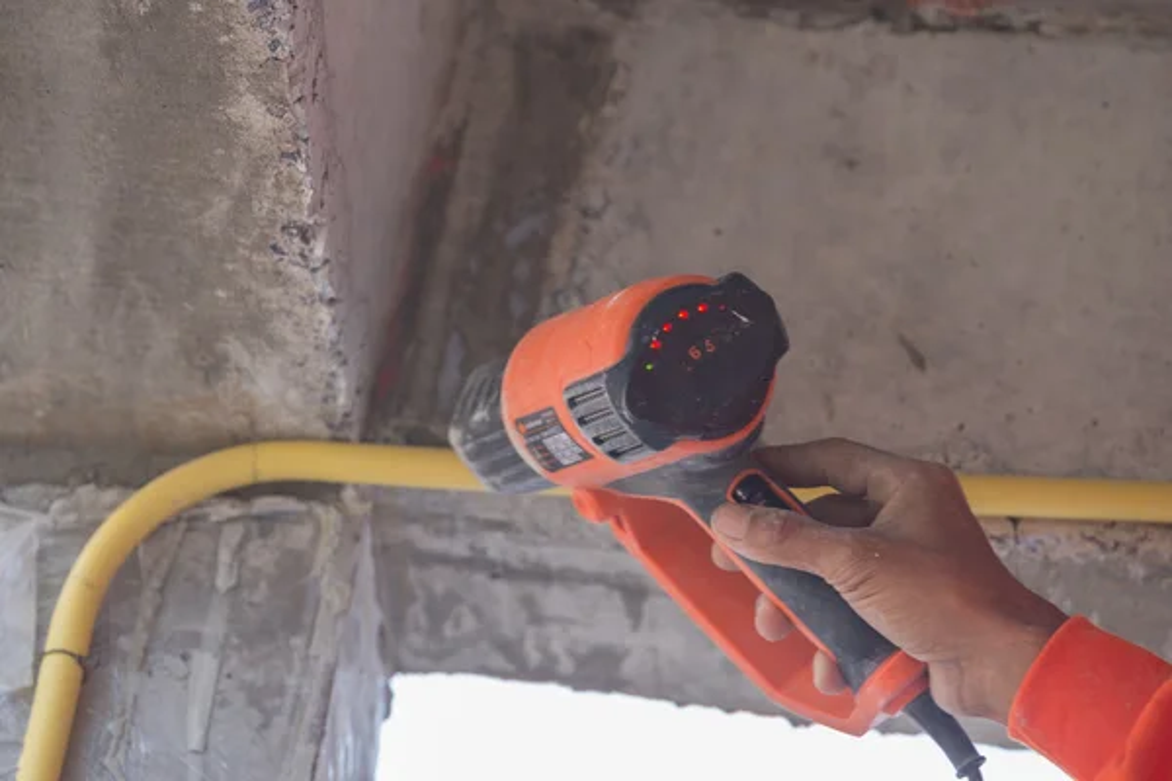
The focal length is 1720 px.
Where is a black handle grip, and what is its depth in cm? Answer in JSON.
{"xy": [815, 598], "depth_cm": 75.5}
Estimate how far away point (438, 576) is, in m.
0.99
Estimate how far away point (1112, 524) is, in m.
0.92
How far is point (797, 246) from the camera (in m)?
1.00
